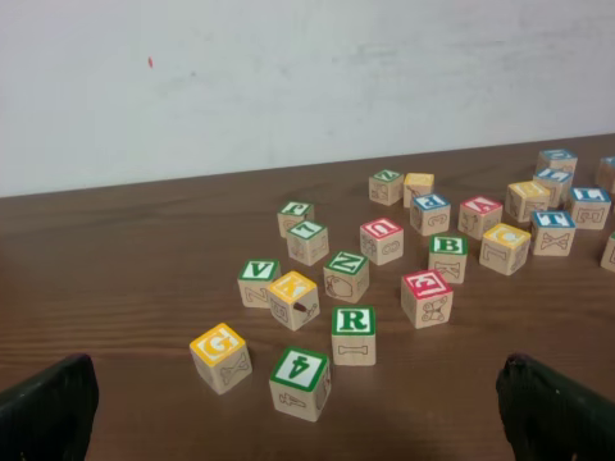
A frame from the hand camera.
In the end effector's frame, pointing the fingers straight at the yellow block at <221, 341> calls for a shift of 51 mm to the left and 125 mm down.
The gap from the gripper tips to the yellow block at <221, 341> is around 207 mm.
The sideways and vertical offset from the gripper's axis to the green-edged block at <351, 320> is 41 mm to the right and 114 mm down.
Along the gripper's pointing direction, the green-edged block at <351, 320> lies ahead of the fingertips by 165 mm.
